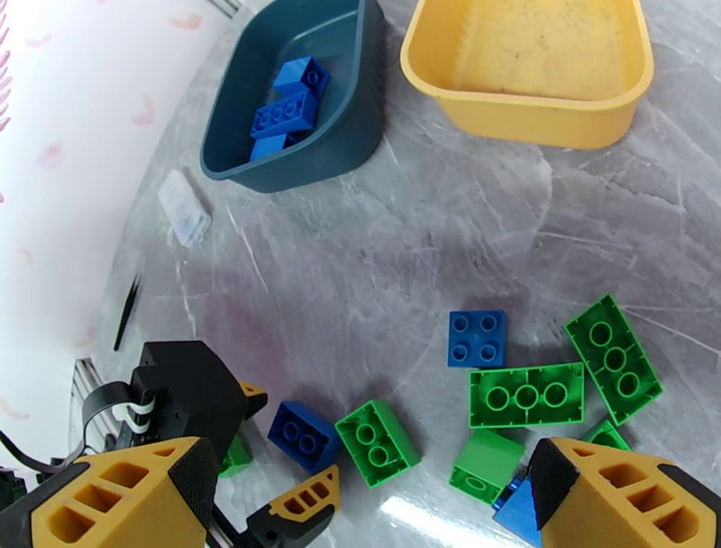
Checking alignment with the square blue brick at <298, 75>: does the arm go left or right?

Left.

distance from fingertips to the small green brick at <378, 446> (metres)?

Roughly 0.13 m.

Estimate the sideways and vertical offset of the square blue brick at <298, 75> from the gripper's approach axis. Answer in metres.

Left by 0.07 m, up by 0.11 m.

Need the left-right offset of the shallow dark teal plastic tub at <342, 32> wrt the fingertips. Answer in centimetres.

Left by 3 cm.

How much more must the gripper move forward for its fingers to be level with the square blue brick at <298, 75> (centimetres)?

Roughly 30 cm.

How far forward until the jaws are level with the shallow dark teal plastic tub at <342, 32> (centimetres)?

Roughly 37 cm.

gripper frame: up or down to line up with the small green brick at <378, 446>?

Down.

